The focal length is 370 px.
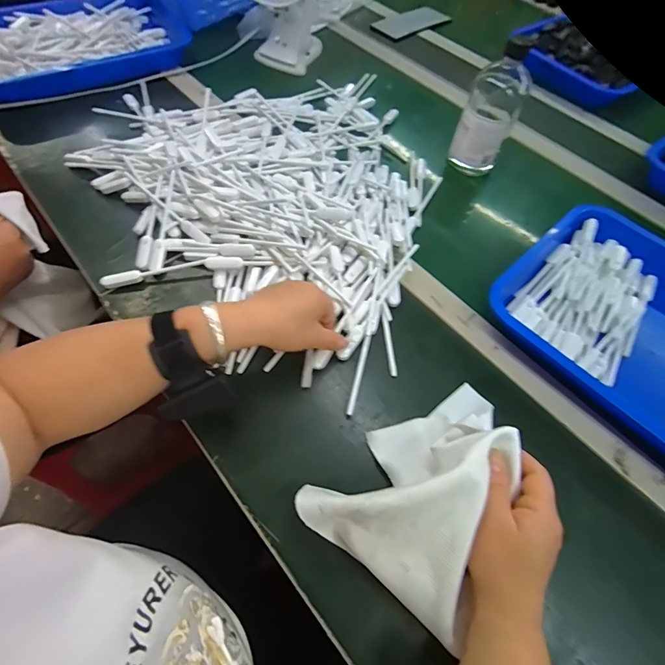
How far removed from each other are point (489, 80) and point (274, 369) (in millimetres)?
487

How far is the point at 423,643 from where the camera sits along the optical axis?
28.5 centimetres

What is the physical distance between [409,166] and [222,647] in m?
0.627

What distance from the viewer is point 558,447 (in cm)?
38.8

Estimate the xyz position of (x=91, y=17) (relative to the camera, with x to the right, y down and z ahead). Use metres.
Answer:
(-0.448, -0.584, 0.691)

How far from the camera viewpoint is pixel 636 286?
480mm

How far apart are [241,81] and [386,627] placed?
0.886 metres

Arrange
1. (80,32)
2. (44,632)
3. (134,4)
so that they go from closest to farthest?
(44,632)
(80,32)
(134,4)

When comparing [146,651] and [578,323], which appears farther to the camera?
[578,323]

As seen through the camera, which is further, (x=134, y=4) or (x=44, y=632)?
(x=134, y=4)

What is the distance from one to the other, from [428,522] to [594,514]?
0.630ft

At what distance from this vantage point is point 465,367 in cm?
42.2

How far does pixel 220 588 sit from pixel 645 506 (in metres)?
0.888

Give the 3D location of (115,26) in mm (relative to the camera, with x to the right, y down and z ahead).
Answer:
(-409, -575, 701)

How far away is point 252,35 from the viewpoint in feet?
2.325

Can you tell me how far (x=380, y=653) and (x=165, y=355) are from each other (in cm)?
29.0

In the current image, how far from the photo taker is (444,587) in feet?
0.879

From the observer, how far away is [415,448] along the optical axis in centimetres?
35.7

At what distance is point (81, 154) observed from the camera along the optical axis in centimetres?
53.4

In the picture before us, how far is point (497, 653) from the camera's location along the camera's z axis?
247mm

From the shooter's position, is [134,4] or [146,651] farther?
[134,4]

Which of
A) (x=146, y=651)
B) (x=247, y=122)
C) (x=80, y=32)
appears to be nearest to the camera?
(x=146, y=651)

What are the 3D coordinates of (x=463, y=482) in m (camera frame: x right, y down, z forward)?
(0.096, 0.110, 0.273)
